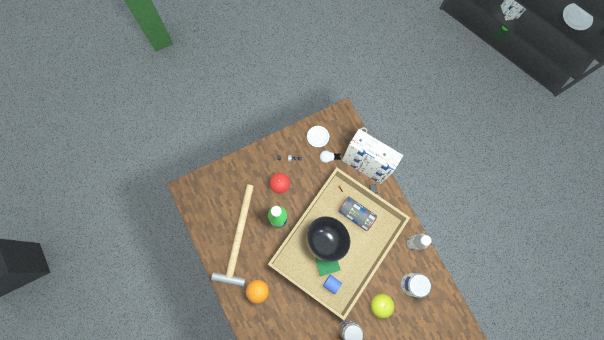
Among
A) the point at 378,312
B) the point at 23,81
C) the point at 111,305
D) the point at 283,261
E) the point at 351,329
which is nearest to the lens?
the point at 351,329

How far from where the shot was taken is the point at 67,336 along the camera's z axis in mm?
2131

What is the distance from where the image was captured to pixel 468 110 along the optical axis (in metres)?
2.47

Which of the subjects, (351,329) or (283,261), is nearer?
(351,329)

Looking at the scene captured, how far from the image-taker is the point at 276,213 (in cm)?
124.8

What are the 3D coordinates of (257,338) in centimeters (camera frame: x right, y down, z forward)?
(-14.5, 55.6, 138.1)

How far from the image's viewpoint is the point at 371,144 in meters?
1.33

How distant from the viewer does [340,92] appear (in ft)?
8.13

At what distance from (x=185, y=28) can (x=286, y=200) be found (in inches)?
62.03

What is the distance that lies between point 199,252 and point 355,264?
0.54 meters

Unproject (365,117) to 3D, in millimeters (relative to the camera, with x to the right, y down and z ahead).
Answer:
(367, -304, 2443)

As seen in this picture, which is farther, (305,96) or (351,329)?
(305,96)

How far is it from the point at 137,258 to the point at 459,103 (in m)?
2.01

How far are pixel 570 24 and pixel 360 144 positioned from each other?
62.50 inches

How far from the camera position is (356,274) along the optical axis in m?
1.43

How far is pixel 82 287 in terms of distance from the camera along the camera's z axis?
218.8 cm

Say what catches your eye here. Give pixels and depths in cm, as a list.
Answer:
- bulb (329, 156): 149.1 cm
- hammer (236, 245): 142.6 cm
- bottle (278, 216): 127.2 cm
- can (357, 213): 141.7 cm

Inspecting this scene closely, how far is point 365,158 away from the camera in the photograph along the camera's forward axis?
1.37 meters
